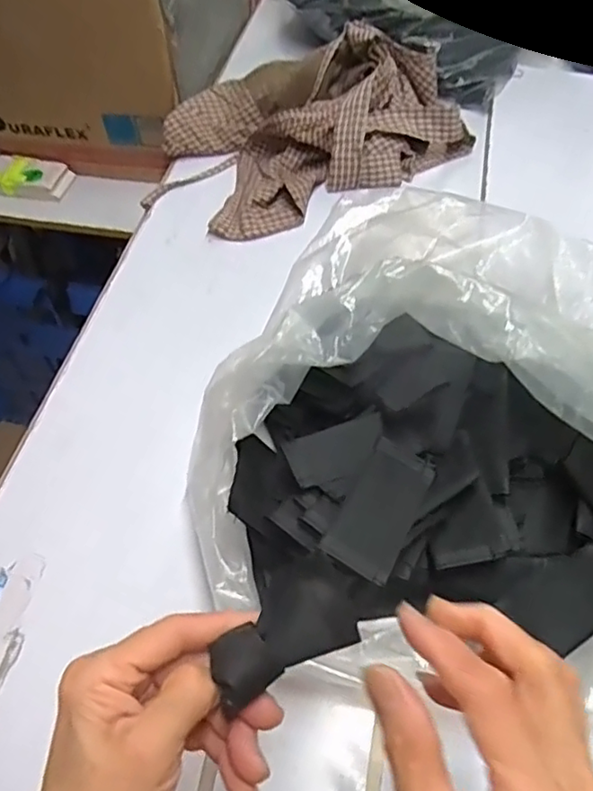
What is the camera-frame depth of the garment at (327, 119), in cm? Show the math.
Edge pixels: (141, 206), (436, 72)
True size across the line of sight ~ 39.8 cm
Apparent size = sqrt((436 - 141)**2 + (206 - 72)**2) = 324 px
Focal length ~ 610 px
Distance = focal length * true size / apparent size = 610 * 39.8 / 324 = 74.9 cm
